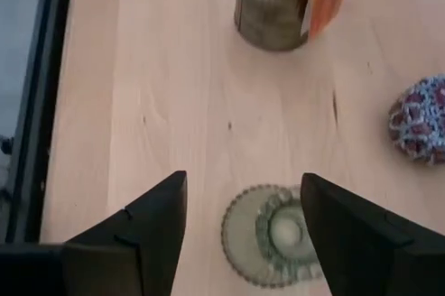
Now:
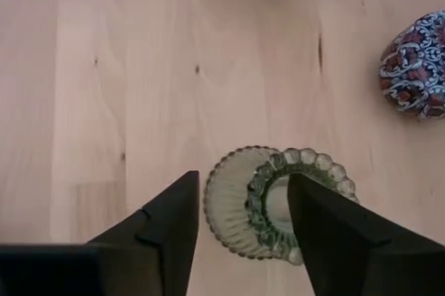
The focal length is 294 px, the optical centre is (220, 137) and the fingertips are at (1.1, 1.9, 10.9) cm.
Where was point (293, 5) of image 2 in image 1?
[310, 69]
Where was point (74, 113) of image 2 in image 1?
[126, 163]
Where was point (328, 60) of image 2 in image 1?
[342, 115]
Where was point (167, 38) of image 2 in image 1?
[203, 99]
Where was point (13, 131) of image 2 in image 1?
[74, 179]
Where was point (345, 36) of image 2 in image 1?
[356, 94]
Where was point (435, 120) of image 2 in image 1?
[443, 168]
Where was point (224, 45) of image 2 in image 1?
[251, 105]
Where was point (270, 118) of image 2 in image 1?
[294, 166]
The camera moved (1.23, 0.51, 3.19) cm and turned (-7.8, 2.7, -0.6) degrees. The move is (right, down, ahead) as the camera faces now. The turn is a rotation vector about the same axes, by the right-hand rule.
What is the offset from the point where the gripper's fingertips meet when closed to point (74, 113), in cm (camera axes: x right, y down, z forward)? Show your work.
Match in image 1: (126, 163)
Lens distortion: small
With the camera's turn undone = (126, 163) rotated by (7.8, -2.7, 0.6) degrees = (111, 122)
Parallax in x = 111 - 74 = 37 px
Pixels from centre = 111 - 220 = -109 px
Depth = (focal length · move right - pixels from centre · move ahead) / parallax = (294 · 1.23 - (-109) · 3.19) / 37 = (361.62 - (-347.71)) / 37 = 709.33 / 37 = 19.2 cm
Right of the camera = (x - centre x) · depth / focal length = (74 - 220) · 19.2 / 294 = -9.5 cm
Down from the camera = (y - centre y) · depth / focal length = (113 - 137) · 19.2 / 294 = -1.6 cm
Offset = (right, down, depth) - fingertips = (-9.5, -1.6, 19.2) - (1.1, 1.9, 10.9) = (-10.6, -3.5, 8.3) cm
Between the fingers? no
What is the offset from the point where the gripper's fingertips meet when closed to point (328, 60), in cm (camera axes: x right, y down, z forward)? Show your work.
Match in image 1: (342, 115)
Lens distortion: small
With the camera's turn undone = (342, 115) rotated by (7.8, -2.7, 0.6) degrees = (329, 76)
Parallax in y = 76 - 60 = 16 px
Pixels from centre = 76 - 137 = -61 px
Depth = (focal length · move down - pixels from centre · move ahead) / parallax = (294 · 0.51 - (-61) · 3.19) / 16 = (149.94 - (-194.59)) / 16 = 344.53 / 16 = 21.5 cm
Right of the camera = (x - centre x) · depth / focal length = (328 - 220) · 21.5 / 294 = 7.9 cm
Down from the camera = (y - centre y) · depth / focal length = (60 - 137) · 21.5 / 294 = -5.6 cm
Offset = (right, down, depth) - fingertips = (7.9, -5.6, 21.5) - (1.1, 1.9, 10.9) = (6.8, -7.5, 10.6) cm
Between the fingers? no
